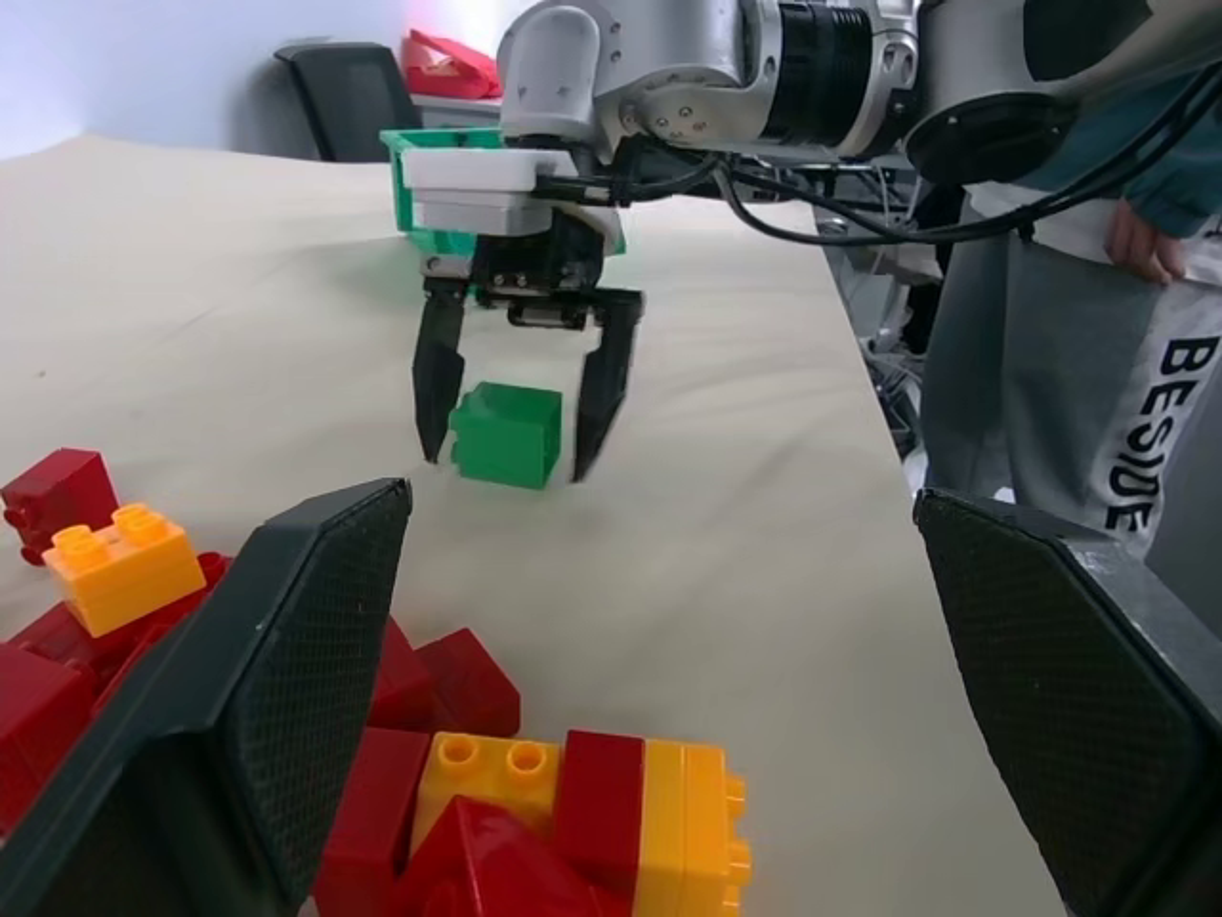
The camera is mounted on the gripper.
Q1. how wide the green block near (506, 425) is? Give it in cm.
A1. 4.3cm

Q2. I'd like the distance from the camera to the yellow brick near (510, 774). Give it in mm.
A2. 152mm

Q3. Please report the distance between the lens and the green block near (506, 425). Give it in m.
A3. 0.290m

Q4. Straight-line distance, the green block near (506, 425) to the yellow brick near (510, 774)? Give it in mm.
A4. 159mm

